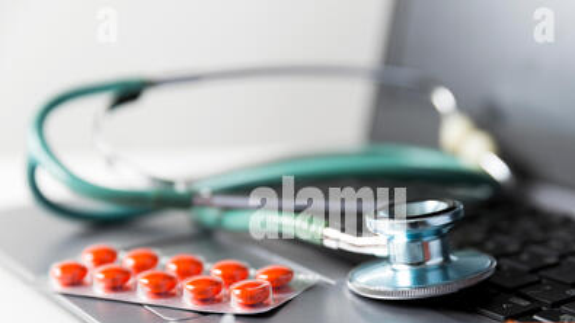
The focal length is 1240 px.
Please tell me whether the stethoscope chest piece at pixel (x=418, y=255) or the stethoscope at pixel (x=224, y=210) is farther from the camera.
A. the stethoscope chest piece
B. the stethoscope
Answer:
B.
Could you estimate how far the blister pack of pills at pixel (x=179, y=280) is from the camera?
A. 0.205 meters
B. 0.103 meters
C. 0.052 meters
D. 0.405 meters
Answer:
D.
